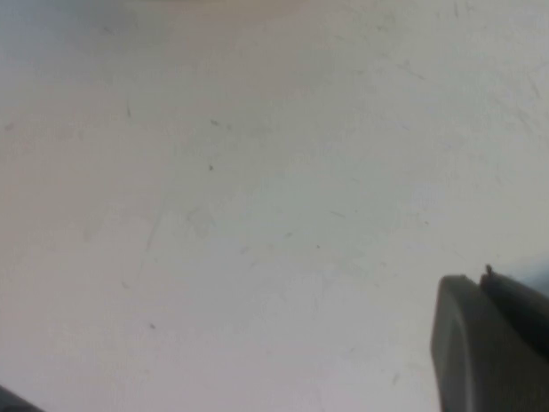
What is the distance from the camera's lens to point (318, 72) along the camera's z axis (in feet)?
0.956

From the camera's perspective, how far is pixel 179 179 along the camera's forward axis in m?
0.300

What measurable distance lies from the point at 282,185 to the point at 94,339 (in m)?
0.138

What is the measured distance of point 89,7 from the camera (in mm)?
307

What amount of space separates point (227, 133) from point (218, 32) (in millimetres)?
56

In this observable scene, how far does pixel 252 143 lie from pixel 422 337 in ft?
0.452

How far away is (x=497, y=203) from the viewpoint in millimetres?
280

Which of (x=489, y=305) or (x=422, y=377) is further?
(x=422, y=377)

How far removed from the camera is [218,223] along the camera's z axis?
29.7cm

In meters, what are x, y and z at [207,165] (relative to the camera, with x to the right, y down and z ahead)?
(-0.037, -0.023, 0.298)

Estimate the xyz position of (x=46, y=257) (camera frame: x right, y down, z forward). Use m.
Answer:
(-0.131, 0.030, 0.308)

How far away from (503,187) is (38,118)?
258 millimetres

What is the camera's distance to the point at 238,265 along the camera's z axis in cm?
29.5

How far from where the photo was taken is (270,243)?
293 mm

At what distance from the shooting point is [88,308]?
305 mm

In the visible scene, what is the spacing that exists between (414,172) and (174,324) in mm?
155

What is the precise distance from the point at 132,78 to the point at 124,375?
0.167m

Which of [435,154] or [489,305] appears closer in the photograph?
[489,305]

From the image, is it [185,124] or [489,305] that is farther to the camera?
[185,124]

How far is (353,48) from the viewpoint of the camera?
0.289m

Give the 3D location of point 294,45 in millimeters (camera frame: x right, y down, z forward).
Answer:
(11, -87, 293)
